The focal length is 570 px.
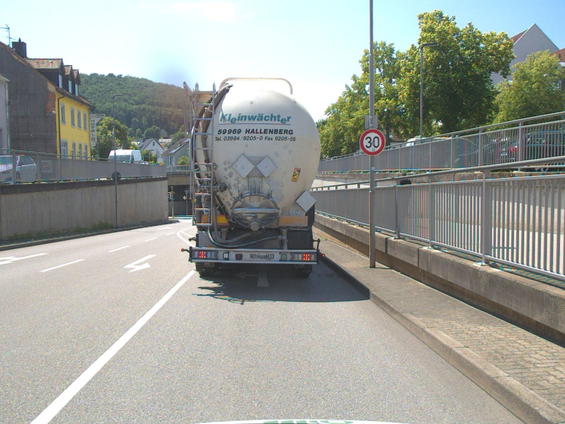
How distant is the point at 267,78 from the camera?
427 inches

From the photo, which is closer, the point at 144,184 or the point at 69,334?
the point at 69,334

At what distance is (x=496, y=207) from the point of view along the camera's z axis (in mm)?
7606

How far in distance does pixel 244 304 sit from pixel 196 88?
3867mm

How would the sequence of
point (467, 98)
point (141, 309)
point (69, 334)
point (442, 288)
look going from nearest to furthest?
1. point (69, 334)
2. point (141, 309)
3. point (442, 288)
4. point (467, 98)

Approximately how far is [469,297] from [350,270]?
4.91 m

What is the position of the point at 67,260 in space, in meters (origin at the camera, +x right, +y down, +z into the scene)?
(-6.15, 1.31, 16.27)

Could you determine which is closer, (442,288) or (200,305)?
(200,305)

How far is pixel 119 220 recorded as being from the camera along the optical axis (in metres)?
39.6

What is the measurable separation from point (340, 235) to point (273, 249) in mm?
11221

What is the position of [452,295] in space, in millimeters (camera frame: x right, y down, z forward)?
(2674, 1248, 9015)

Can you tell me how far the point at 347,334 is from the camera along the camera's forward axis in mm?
6996

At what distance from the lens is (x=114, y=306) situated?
875 centimetres

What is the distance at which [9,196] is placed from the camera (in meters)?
21.9

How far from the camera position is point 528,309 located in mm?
6319

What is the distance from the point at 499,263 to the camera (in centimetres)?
773

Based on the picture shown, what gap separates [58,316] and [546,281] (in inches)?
248

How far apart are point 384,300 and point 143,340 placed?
404 cm

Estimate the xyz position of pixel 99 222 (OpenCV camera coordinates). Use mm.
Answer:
(-11097, 582, 34433)

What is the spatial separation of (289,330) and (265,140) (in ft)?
13.0

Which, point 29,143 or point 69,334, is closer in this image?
point 69,334

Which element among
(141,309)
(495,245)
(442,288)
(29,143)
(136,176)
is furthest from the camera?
(29,143)

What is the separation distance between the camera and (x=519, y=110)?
150 ft
